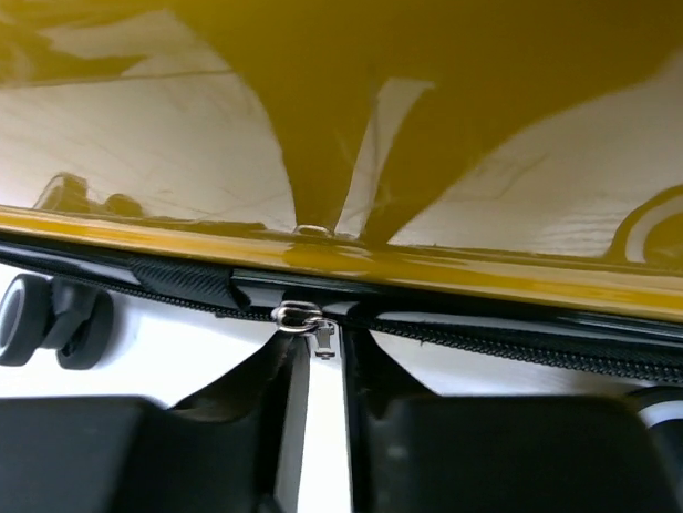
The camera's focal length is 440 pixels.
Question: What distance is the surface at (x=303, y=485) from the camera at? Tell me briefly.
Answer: Depth: 22.7 cm.

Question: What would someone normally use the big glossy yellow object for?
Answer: It looks like a suitcase, which is used for carrying clothes and belongings on trips.

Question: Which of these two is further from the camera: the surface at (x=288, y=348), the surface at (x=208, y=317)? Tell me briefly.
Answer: Probably the surface at (x=208, y=317).

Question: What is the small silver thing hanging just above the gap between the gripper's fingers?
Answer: It's a metal zipper pull.

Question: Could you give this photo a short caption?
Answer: Gripper reaching for a suitcase zipper

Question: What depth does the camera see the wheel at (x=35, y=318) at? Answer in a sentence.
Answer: The wheel at (x=35, y=318) sits about 25.5 cm away.

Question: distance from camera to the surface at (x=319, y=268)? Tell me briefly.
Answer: 10.1 cm from the camera.

